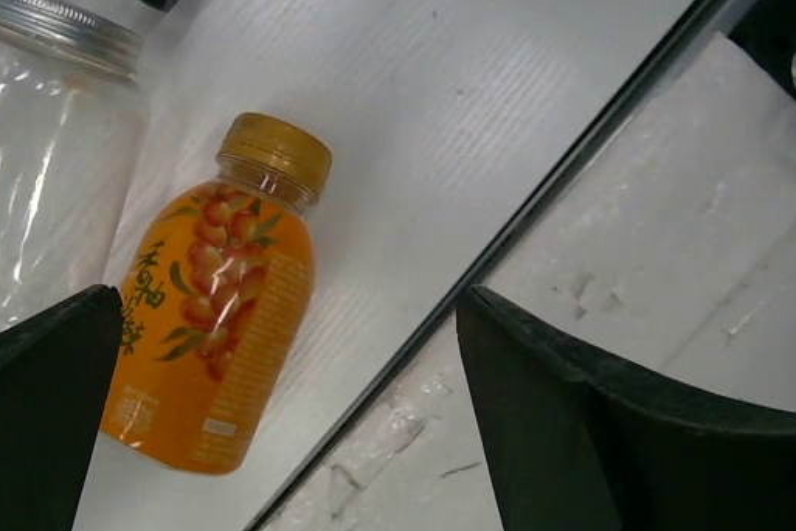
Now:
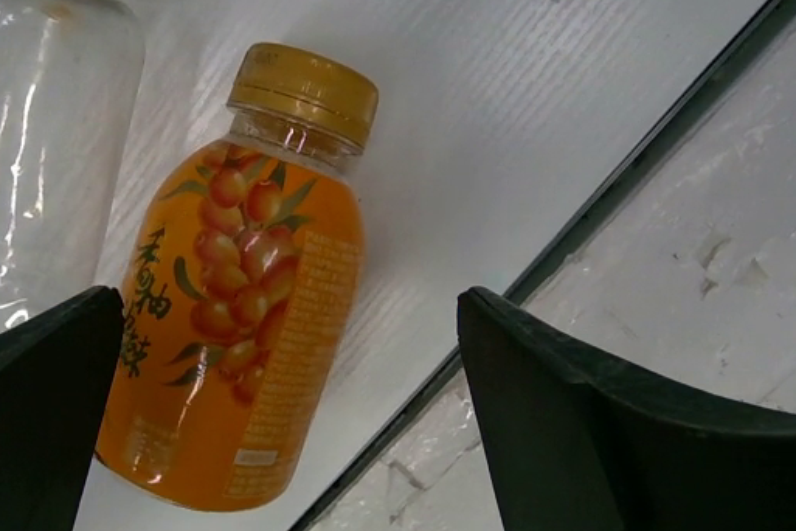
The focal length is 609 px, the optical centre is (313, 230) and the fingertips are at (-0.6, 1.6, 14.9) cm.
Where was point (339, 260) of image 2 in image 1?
[295, 275]
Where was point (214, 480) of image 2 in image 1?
[185, 441]
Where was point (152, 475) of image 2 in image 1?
[137, 437]
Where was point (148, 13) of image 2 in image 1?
[149, 89]
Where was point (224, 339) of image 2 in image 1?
[204, 325]
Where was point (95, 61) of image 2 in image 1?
[111, 123]
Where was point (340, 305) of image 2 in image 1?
[294, 312]
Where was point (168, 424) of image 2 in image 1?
[152, 392]
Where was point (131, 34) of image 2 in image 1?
[138, 105]
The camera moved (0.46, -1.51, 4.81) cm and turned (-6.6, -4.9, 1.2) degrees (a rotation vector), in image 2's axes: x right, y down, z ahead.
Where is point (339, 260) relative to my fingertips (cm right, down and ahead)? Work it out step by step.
In image 1: (295, 275)
Lens distortion: small
With the camera's turn undone = (295, 275) rotated by (6.6, 4.9, -1.2) degrees = (347, 205)
Shift in y = 205 - 260 = -55 px
Pixels from centre = 205 - 230 = -25 px
Depth = (focal length * move down - pixels from centre * move ahead) / shift = (609 * (-1.51) - (-25) * 4.81) / (-55) = (-919.59 - (-120.25)) / (-55) = -799.34 / (-55) = 14.5 cm
Right of the camera = (x - centre x) * depth / focal length = (339 - 313) * 14.5 / 609 = 0.6 cm
Down from the camera = (y - centre y) * depth / focal length = (260 - 230) * 14.5 / 609 = 0.7 cm
Offset = (right, down, depth) - fingertips = (0.6, 0.7, 14.5) - (-0.6, 1.6, 14.9) = (1.2, -0.9, -0.4) cm
Between the fingers? yes
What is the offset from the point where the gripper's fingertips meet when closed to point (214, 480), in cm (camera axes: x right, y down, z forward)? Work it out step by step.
In image 1: (185, 441)
Lens distortion: small
With the camera's turn undone = (185, 441) rotated by (6.6, 4.9, -1.2) degrees = (245, 365)
Shift in y = 365 - 480 = -115 px
Pixels from centre = 365 - 230 = 135 px
Depth = (focal length * move down - pixels from centre * move ahead) / shift = (609 * (-1.51) - 135 * 4.81) / (-115) = (-919.59 - 649.35) / (-115) = -1568.94 / (-115) = 13.6 cm
Right of the camera = (x - centre x) * depth / focal length = (214 - 313) * 13.6 / 609 = -2.2 cm
Down from the camera = (y - centre y) * depth / focal length = (480 - 230) * 13.6 / 609 = 5.6 cm
Offset = (right, down, depth) - fingertips = (-2.2, 5.6, 13.6) - (-0.6, 1.6, 14.9) = (-1.6, 4.0, -1.3) cm
Between the fingers? maybe
